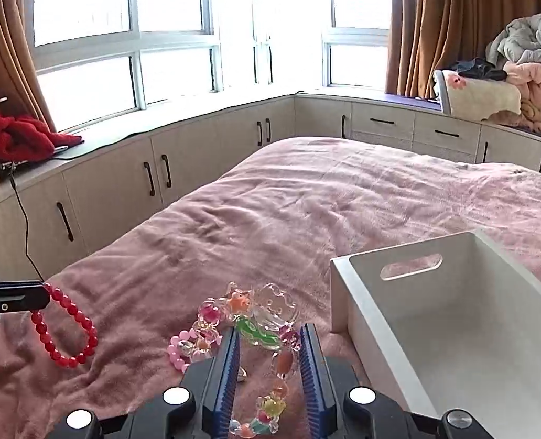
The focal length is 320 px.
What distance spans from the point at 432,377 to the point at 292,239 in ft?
0.949

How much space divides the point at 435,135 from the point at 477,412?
1.554 meters

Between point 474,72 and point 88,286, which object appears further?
point 474,72

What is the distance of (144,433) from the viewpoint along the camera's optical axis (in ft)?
0.186

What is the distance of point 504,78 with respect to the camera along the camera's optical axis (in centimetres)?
117.5

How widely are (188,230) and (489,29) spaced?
2145 millimetres

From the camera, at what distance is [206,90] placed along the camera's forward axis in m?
2.128

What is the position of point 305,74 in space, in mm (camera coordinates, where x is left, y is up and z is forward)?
(-278, 1166, 2380)

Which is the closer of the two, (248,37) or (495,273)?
(495,273)

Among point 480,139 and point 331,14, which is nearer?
point 480,139

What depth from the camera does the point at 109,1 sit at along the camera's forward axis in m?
1.262

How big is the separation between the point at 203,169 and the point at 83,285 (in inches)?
38.00

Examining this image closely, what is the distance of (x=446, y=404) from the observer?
231 mm

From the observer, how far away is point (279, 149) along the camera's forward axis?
846mm

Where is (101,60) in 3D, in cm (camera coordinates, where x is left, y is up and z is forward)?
(87.7, 86.2, 138.3)

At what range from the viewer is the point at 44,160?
34.20 inches

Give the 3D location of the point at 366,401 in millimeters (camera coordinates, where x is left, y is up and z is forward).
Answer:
(-25, -45, 70)

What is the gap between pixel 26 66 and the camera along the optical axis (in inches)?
35.08

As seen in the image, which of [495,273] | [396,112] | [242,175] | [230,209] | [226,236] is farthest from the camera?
[396,112]

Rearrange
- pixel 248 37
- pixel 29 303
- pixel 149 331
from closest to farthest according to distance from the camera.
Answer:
pixel 29 303 < pixel 149 331 < pixel 248 37

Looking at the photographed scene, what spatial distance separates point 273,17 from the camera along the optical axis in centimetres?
227.4

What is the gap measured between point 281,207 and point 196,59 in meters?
1.826

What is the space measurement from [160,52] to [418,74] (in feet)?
5.216
